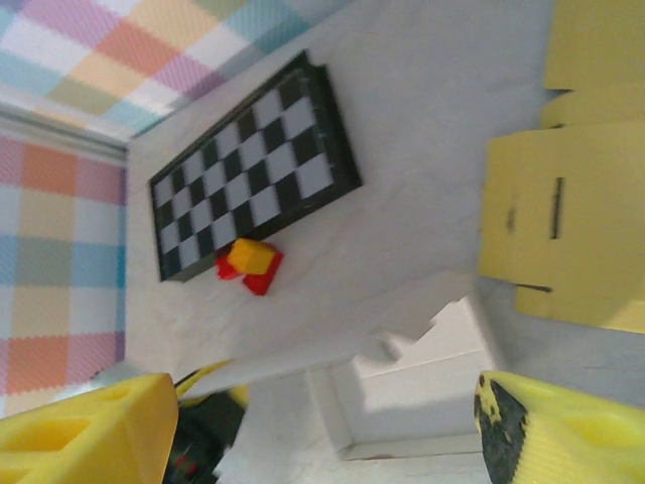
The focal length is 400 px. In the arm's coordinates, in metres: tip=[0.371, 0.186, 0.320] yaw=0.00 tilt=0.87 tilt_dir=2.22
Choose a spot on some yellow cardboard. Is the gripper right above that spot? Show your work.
Yellow cardboard: pixel (576, 261)
Spot straight below the gripper: (532, 339)
Offset right in the picture: about 0.041 m
Offset up in the picture: about 0.061 m
Picture right, in the arm's axes = (cos(yaw), sin(yaw)) = (cos(0.00), sin(0.00)) = (1.000, 0.000)
Picture up, in the arm's axes = (-sin(yaw), cos(yaw)) = (0.000, 1.000)
Move = offset right * picture right + offset up * picture up = 0.041 * (1.000, 0.000) + 0.061 * (0.000, 1.000) = (0.041, 0.061) m
New position = tip + move = (0.371, 0.186) + (0.041, 0.061) = (0.412, 0.247) m
Length of the move = sqrt(0.041^2 + 0.061^2) = 0.073 m
Lined up (within 0.02 m)? 0.073 >= 0.02, so no
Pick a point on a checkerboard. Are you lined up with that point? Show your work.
Checkerboard: pixel (274, 161)
Spot straight below the gripper: (532, 339)
Offset right in the picture: about -0.255 m
Offset up in the picture: about 0.211 m
Picture right, in the arm's axes = (cos(yaw), sin(yaw)) = (cos(0.00), sin(0.00)) = (1.000, 0.000)
Picture up, in the arm's axes = (-sin(yaw), cos(yaw)) = (0.000, 1.000)
Move = offset right * picture right + offset up * picture up = -0.255 * (1.000, 0.000) + 0.211 * (0.000, 1.000) = (-0.255, 0.211) m
New position = tip + move = (0.371, 0.186) + (-0.255, 0.211) = (0.116, 0.397) m
Length of the move = sqrt((-0.255)^2 + 0.211^2) = 0.331 m
Lined up (within 0.02 m)? 0.331 >= 0.02, so no
